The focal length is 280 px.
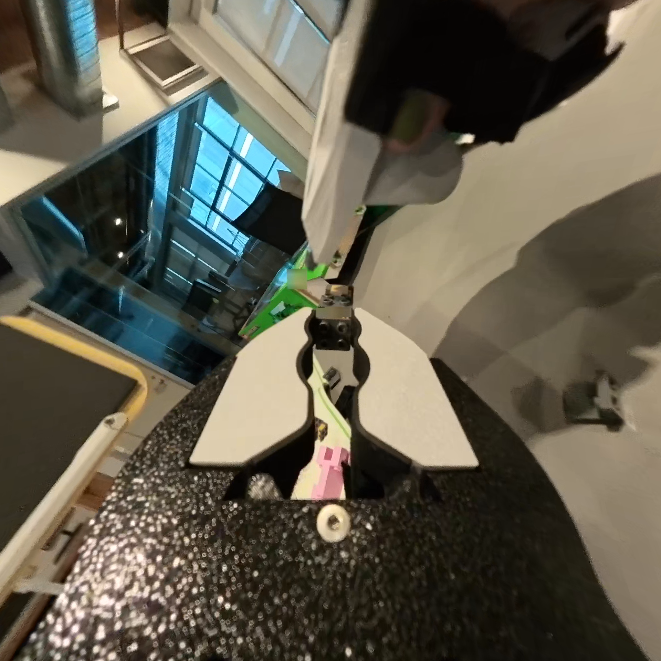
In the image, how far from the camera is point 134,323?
357.7 cm

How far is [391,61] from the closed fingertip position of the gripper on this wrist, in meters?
0.095

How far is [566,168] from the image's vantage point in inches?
7.89

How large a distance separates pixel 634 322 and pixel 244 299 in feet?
14.145

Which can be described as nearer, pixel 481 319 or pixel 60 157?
pixel 481 319

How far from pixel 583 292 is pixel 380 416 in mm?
138

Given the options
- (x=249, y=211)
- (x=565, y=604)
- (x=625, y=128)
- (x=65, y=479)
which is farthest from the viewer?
(x=249, y=211)

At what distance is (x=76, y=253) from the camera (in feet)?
10.685

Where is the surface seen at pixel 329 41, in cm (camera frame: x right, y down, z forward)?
(-1.0, -333.4, 319.5)

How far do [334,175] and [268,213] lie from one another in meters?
1.490

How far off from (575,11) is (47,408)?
53.9cm

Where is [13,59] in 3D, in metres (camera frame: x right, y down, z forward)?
(-2.620, -2.242, 2.290)

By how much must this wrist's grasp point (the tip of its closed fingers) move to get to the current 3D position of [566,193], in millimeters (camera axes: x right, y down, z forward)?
(158, -83, 42)

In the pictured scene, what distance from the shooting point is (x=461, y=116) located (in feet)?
0.312

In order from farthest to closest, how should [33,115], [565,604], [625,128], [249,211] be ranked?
[33,115] → [249,211] → [625,128] → [565,604]

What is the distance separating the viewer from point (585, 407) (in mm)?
110

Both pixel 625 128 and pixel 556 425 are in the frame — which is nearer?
pixel 556 425

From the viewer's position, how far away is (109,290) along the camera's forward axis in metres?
3.559

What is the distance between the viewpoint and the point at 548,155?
0.224 m

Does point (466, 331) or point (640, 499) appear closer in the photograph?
point (640, 499)

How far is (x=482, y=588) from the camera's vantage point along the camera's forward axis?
43 millimetres

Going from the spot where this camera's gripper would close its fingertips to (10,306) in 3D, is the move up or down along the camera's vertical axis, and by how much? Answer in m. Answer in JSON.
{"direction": "up", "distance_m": 0.230}

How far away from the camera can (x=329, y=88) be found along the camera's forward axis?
117mm

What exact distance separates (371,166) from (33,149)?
3.455m

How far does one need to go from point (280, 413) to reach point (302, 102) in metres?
4.872

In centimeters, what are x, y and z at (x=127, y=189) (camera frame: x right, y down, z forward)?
(-297.6, -207.6, 407.3)

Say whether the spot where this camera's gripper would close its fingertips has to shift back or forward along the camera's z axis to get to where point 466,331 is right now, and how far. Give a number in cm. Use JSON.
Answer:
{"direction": "forward", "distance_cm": 4.4}
